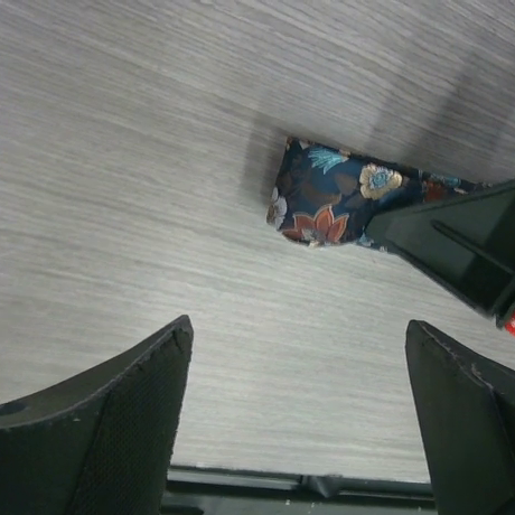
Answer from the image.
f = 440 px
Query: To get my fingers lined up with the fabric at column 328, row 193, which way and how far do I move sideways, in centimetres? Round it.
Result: right: 1
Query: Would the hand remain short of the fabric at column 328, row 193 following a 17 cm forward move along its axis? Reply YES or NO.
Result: NO
